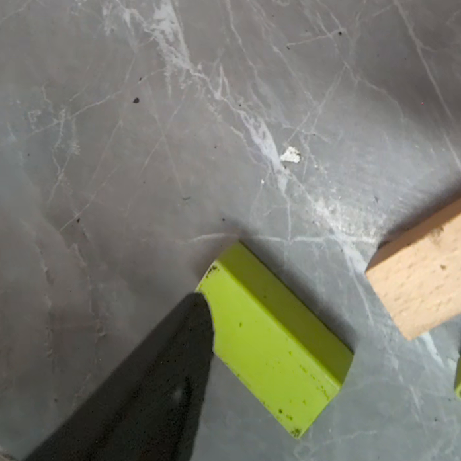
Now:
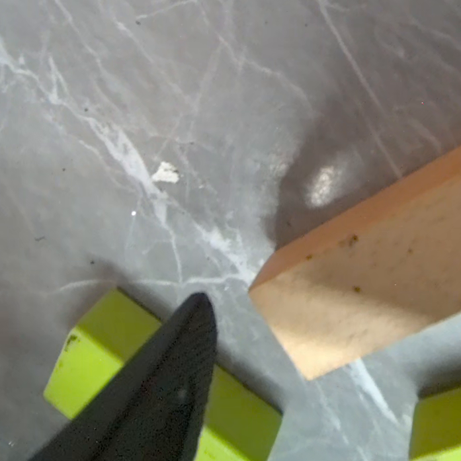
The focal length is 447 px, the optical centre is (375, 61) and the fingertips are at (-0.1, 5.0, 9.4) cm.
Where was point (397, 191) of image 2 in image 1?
out of view
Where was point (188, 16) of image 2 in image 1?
[324, 46]
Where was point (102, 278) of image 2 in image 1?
[228, 233]
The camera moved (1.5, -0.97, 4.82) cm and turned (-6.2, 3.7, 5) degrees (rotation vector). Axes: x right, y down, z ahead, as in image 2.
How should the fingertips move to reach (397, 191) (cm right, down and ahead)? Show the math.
In image 1: out of view, so can't triangulate
Depth by eye ~ 9.8 cm
Right of the camera = (x - centre x) * depth / focal length = (397 - 375) * 9.8 / 447 = 0.5 cm
Down from the camera = (y - centre y) * depth / focal length = (191 - 61) * 9.8 / 447 = 2.9 cm
From the fingertips = (right, down, depth) - fingertips = (0.5, 2.9, 9.8) - (-0.1, 5.0, 9.4) = (0.6, -2.1, 0.4) cm
Between the fingers? no
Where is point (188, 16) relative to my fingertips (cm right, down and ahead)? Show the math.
In image 1: (324, 46)
Lens distortion: small
With the camera's turn undone = (324, 46) rotated by (6.2, -3.7, -5) degrees = (291, 3)
Parallax in x = 291 - 188 = 103 px
Pixels from centre = 291 - 375 = -84 px
Depth = (focal length * move right - pixels from centre * move ahead) / parallax = (447 * 1.5 - (-84) * 4.82) / 103 = (670.5 - (-404.88)) / 103 = 1075.38 / 103 = 10.4 cm
Right of the camera = (x - centre x) * depth / focal length = (188 - 375) * 10.4 / 447 = -4.4 cm
Down from the camera = (y - centre y) * depth / focal length = (16 - 61) * 10.4 / 447 = -1.0 cm
From the fingertips = (right, down, depth) - fingertips = (-4.4, -1.0, 10.4) - (-0.1, 5.0, 9.4) = (-4.3, -6.0, 1.0) cm
Between the fingers? no
